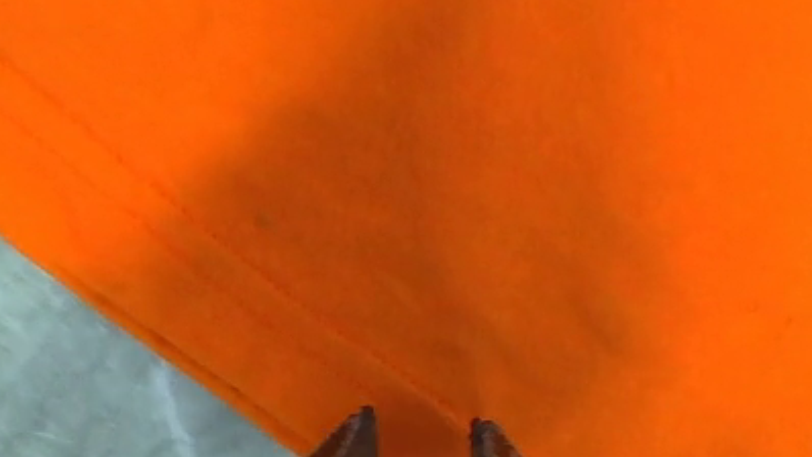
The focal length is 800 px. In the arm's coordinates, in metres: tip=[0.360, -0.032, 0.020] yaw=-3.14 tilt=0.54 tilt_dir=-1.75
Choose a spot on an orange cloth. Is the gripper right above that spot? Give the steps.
Orange cloth: pixel (686, 162)
Spot straight below the gripper: (418, 404)
Offset right in the picture ≈ 0.051 m
Offset up in the picture ≈ 0.048 m
Picture right, in the arm's axes = (cos(yaw), sin(yaw)) = (cos(-3.14), sin(-3.14)) = (-1.000, -0.002)
Picture up, in the arm's axes = (-sin(yaw), cos(yaw)) = (0.002, -1.000)
Move = offset right · picture right + offset up · picture up = 0.051 · (-1.000, -0.002) + 0.048 · (0.002, -1.000) = (-0.051, -0.048) m
Target = tip + move = (0.360, -0.032) + (-0.051, -0.048) = (0.309, -0.080) m
Length of the move = √((-0.051)² + (-0.048)²) = 0.070 m
Lined up (within 0.02 m)? 0.070 ≥ 0.02, so no
